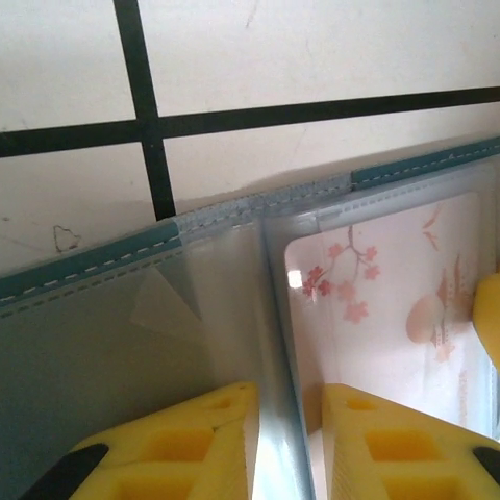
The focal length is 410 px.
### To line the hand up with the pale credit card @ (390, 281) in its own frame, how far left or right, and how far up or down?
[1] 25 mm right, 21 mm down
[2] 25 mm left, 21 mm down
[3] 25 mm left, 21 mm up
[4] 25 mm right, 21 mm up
4

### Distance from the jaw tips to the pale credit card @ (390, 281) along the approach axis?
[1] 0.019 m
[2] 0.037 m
1

